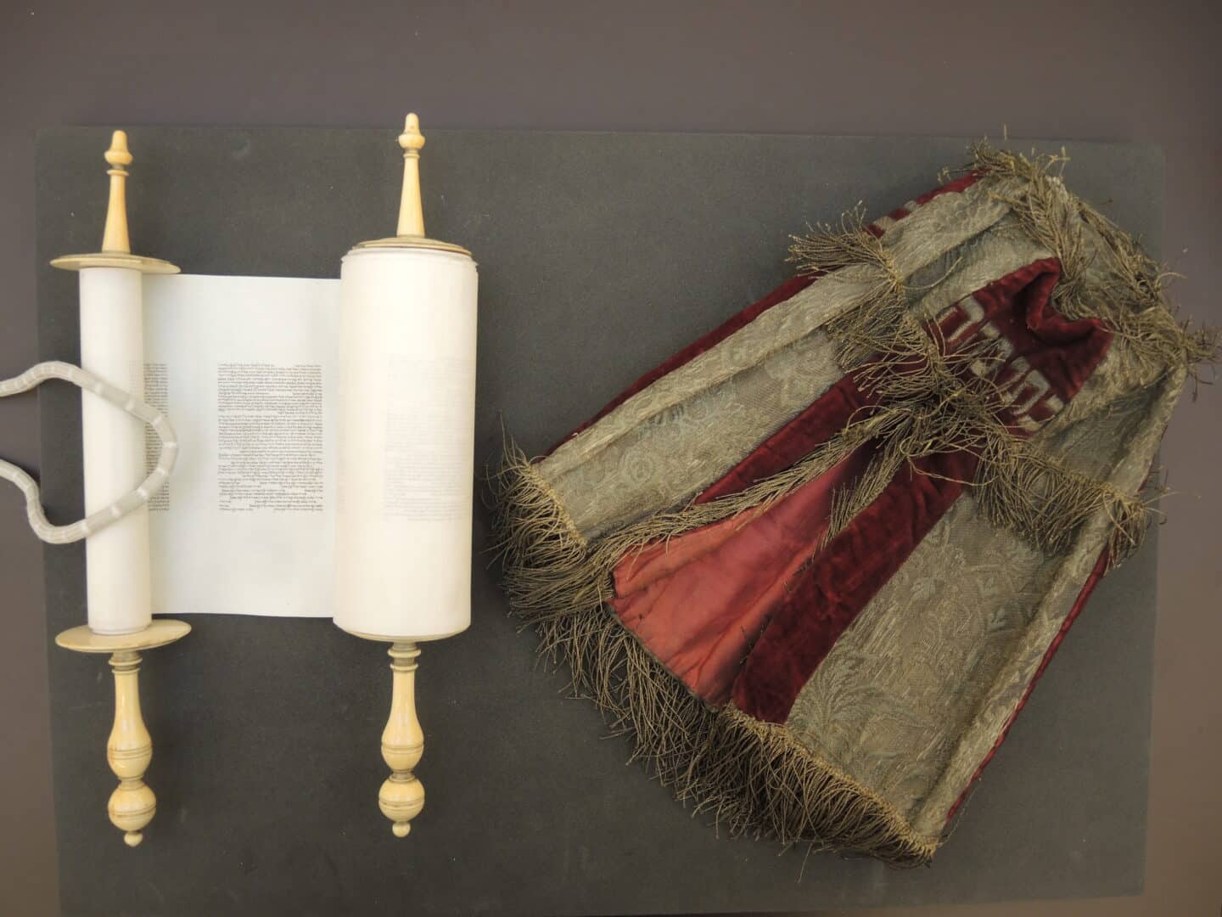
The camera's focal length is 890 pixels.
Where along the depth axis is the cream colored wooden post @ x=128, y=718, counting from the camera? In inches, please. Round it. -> 16in.
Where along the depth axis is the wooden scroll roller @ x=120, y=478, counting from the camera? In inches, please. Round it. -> 16in.
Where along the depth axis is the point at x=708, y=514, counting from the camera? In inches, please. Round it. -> 17in.
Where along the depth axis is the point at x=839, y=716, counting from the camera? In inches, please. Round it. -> 17in.
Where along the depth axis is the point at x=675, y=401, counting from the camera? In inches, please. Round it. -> 16in.
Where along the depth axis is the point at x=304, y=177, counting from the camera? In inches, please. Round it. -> 17in.
